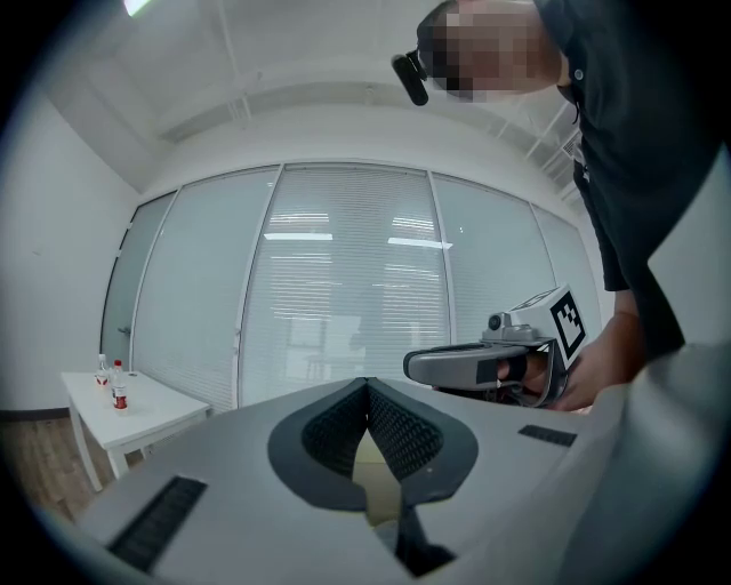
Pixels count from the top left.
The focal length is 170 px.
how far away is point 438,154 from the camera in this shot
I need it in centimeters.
The range from the camera to point 438,154 is 119.1 centimeters.

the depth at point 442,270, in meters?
The distance from the camera to point 442,270 is 0.915 meters.

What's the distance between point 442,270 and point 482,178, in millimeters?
A straight line from point 442,270 to point 482,178 would be 1085 millimeters long.

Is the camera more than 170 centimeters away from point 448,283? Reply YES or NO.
NO

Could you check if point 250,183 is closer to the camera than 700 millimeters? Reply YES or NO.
NO

